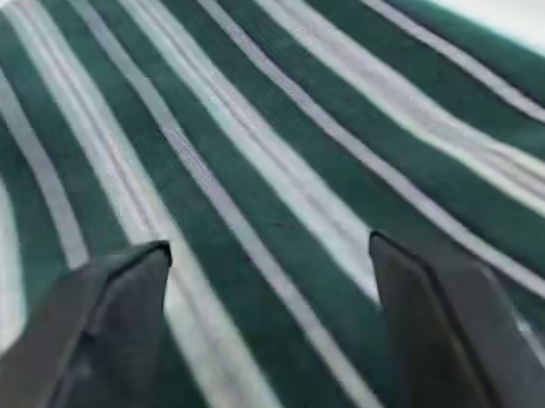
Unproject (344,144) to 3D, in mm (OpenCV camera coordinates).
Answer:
(23, -19, 159)

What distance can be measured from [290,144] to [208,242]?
4.8 cm

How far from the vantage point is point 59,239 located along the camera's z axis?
145mm

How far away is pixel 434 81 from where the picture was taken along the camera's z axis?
0.175 meters

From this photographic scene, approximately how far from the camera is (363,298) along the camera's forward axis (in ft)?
0.386

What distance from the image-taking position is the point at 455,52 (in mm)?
183

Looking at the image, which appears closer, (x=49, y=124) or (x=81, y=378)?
(x=81, y=378)

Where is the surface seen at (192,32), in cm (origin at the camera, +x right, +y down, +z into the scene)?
(-3.7, -7.9, 22.4)

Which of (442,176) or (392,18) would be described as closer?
(442,176)

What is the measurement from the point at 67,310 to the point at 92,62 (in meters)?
0.179

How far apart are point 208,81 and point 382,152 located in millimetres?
81

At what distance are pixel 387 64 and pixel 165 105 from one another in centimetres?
8.5

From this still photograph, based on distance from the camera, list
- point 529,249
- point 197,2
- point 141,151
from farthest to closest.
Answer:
1. point 197,2
2. point 141,151
3. point 529,249

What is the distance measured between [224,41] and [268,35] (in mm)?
20

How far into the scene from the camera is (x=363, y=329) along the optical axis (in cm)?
11.2

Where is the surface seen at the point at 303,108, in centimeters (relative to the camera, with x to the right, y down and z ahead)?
(1.1, -3.4, 17.7)

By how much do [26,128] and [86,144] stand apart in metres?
0.032

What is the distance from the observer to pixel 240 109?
0.592ft

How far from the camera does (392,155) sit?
0.502 feet

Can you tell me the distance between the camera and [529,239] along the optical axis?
0.406 ft

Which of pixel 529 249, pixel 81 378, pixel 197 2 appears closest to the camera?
pixel 81 378

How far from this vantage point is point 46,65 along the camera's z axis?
21.6 centimetres
